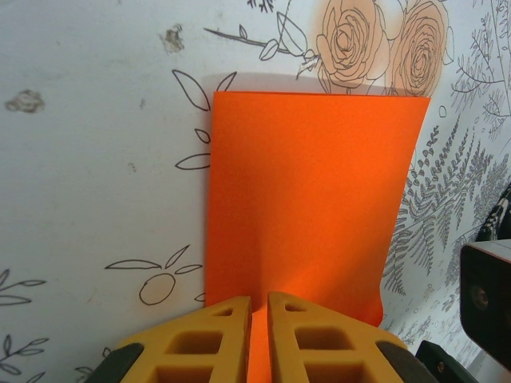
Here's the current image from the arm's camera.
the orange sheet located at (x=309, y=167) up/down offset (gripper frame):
Up: 4 cm.
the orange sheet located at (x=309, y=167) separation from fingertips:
4 cm.
